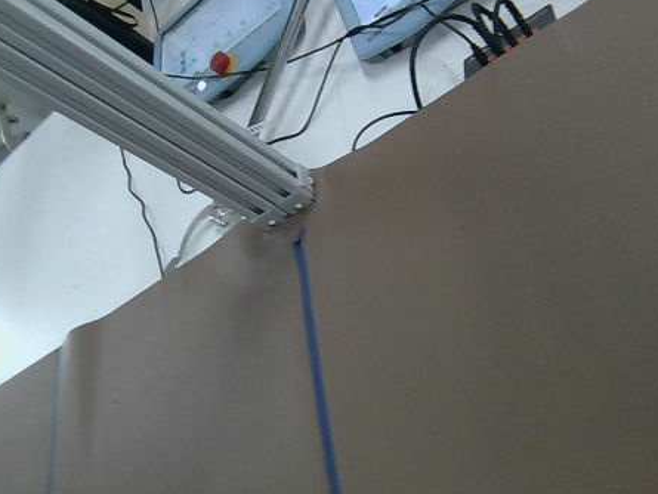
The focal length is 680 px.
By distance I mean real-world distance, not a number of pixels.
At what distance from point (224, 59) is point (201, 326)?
43.2 cm

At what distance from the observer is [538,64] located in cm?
51.3

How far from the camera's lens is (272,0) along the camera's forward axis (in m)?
0.94

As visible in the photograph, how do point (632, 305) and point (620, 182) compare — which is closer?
point (632, 305)

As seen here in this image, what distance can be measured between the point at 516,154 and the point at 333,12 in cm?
46.7

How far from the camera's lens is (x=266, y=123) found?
89.5 cm

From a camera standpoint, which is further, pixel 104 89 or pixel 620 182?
pixel 104 89

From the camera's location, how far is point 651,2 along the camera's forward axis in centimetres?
47.4

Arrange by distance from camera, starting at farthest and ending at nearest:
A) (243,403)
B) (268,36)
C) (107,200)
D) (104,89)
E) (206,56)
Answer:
(107,200), (206,56), (268,36), (243,403), (104,89)

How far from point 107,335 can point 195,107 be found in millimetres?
350

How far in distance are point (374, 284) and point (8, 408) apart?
587 mm

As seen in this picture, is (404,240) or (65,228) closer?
(404,240)

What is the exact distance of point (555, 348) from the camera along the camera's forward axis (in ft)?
1.39

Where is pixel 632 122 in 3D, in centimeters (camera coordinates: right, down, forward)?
(19.2, -7.9, 45.0)

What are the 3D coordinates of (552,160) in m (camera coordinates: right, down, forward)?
(0.151, -0.058, 0.476)

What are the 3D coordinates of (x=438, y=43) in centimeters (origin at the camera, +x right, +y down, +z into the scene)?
(11.4, -21.3, 73.9)

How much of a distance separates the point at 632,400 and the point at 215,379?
1.177ft

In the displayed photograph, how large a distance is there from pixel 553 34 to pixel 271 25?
19.21 inches

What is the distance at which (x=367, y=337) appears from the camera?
0.52 metres

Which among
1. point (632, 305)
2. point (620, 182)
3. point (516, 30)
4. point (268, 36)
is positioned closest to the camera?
point (632, 305)

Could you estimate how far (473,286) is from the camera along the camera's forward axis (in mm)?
479

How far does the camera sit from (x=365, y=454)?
18.99 inches

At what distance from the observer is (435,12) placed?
724 mm
